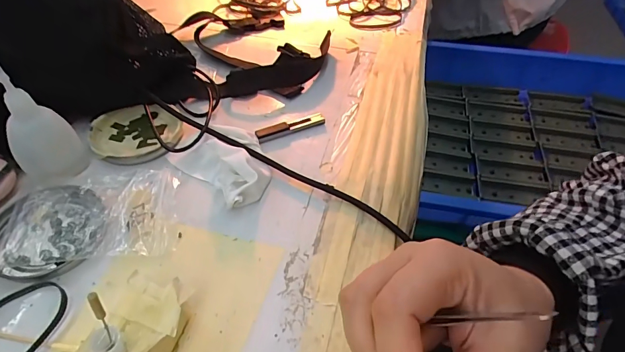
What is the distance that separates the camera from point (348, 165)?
0.34 meters

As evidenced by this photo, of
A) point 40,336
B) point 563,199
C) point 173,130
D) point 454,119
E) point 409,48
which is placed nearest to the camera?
point 40,336

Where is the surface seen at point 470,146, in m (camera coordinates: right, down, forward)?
(0.245, -0.046, 0.601)

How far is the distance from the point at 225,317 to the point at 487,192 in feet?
1.37

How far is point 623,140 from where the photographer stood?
605 mm

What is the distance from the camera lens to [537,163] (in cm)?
57.5

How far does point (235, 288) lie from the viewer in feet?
0.86

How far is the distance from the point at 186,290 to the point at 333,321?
93mm

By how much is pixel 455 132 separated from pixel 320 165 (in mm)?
360

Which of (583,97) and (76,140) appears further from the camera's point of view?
(583,97)

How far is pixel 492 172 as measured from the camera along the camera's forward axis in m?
0.56

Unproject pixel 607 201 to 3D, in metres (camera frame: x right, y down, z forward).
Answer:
(0.205, 0.018, 0.269)

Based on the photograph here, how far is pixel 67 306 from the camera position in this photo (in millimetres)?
250

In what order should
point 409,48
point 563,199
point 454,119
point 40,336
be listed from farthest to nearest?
point 454,119 > point 409,48 > point 563,199 > point 40,336

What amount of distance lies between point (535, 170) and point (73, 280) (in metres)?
0.58

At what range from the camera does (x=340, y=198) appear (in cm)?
30.7

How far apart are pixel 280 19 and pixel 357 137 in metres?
0.25

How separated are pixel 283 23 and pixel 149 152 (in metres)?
0.27

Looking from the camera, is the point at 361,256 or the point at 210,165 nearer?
the point at 361,256

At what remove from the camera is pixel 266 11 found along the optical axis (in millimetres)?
508

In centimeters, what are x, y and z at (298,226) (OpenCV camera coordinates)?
(-1.0, 3.9, 29.9)

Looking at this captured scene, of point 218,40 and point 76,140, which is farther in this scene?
point 218,40

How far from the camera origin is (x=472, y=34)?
100.1 centimetres
